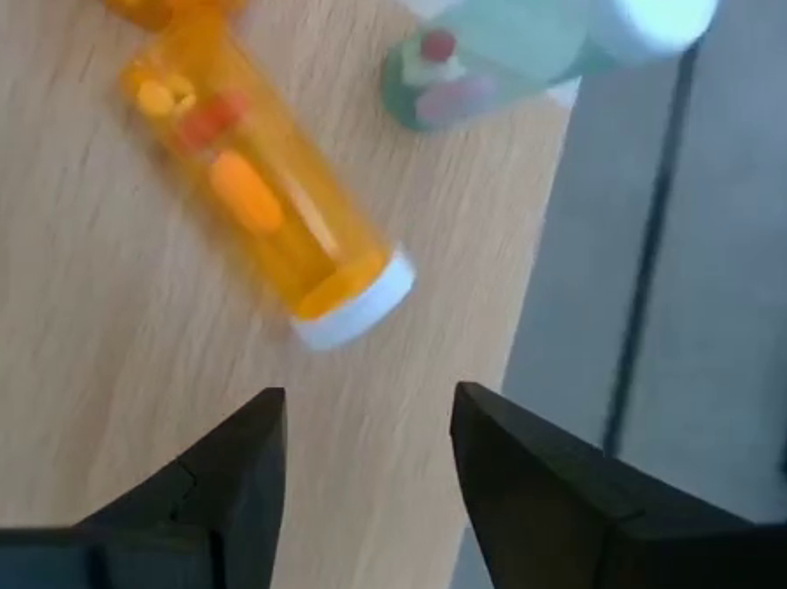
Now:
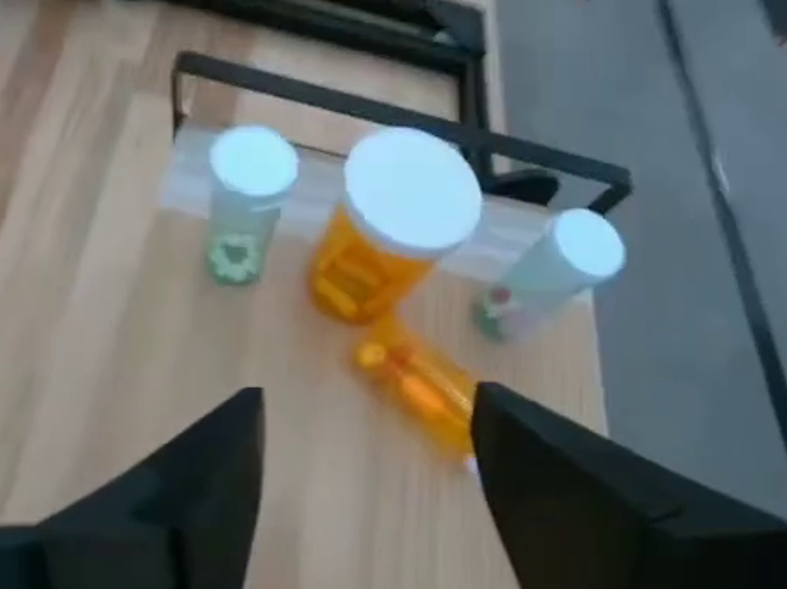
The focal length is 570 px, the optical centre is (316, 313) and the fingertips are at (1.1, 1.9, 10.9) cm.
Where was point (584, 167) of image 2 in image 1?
out of view
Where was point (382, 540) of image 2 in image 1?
[112, 434]
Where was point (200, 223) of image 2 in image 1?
out of view
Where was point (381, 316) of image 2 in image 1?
[192, 17]
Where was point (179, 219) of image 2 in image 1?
out of view
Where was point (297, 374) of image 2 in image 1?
out of view
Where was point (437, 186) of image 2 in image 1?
out of view
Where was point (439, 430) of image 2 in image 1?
[264, 259]
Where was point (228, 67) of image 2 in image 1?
out of view
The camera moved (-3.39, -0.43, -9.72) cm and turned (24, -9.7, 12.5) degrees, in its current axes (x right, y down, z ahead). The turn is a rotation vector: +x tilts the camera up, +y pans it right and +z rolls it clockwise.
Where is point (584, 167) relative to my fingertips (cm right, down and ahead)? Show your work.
Match in image 1: out of view, so can't triangulate
Depth by eye ≈ 25.3 cm
Right of the camera = (x - centre x) * depth / focal length = (584 - 316) * 25.3 / 570 = 11.9 cm
Down from the camera = (y - centre y) * depth / focal length = (167 - 313) * 25.3 / 570 = -6.5 cm
From the fingertips = (right, down, depth) - fingertips = (11.9, -6.5, 25.3) - (1.1, 1.9, 10.9) = (10.8, -8.4, 14.4) cm
Between the fingers? no
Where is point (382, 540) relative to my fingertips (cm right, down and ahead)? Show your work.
Match in image 1: (112, 434)
Lens distortion: small
Without the rotation = (112, 434) rotated by (-24, 9.7, -12.5) degrees = (249, 754)
Disparity in y = 754 - 540 = 214 px
Pixels from centre = 754 - 313 = 441 px
Depth = (focal length * move down - pixels from centre * move ahead) / disparity = (570 * (-0.43) - 441 * (-9.72)) / 214 = (-245.1 - (-4286.52)) / 214 = 4041.42 / 214 = 18.9 cm
Right of the camera = (x - centre x) * depth / focal length = (382 - 316) * 18.9 / 570 = 2.2 cm
Down from the camera = (y - centre y) * depth / focal length = (540 - 313) * 18.9 / 570 = 7.5 cm
From the fingertips = (right, down, depth) - fingertips = (2.2, 7.5, 18.9) - (1.1, 1.9, 10.9) = (1.1, 5.6, 8.0) cm
Between the fingers? no
